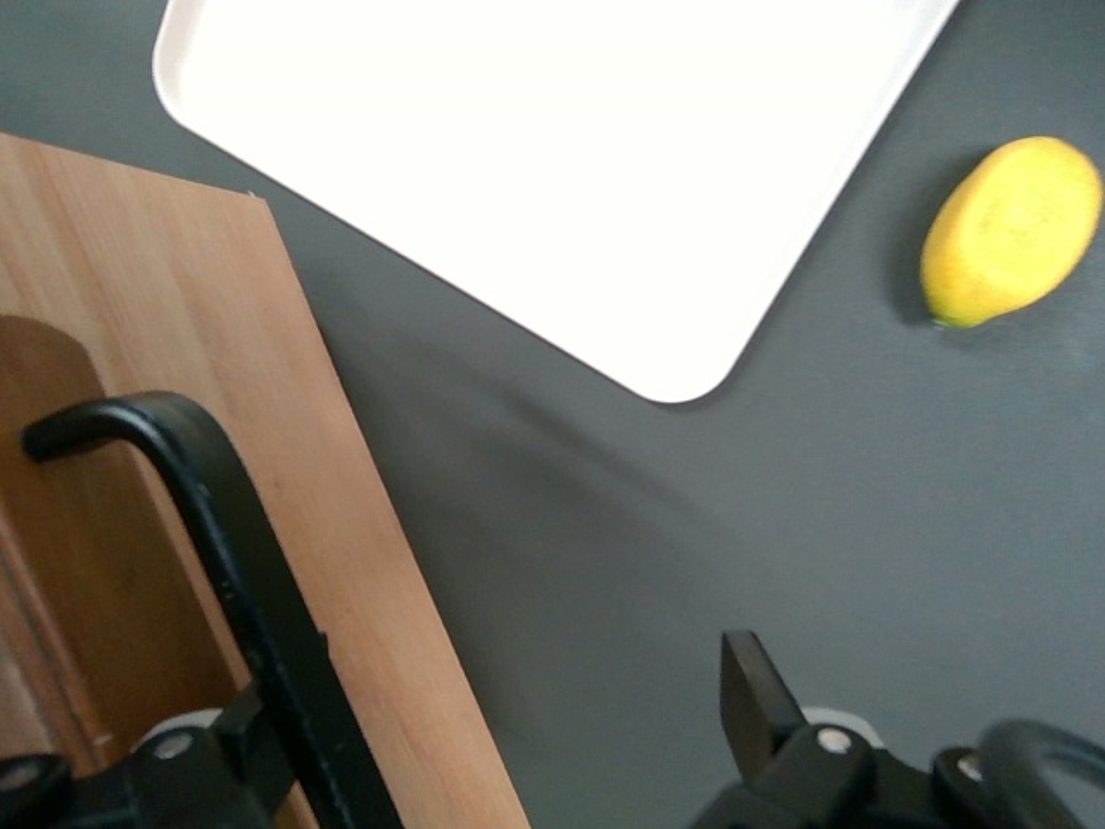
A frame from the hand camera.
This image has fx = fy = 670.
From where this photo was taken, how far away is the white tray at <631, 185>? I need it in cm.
34.8 centimeters
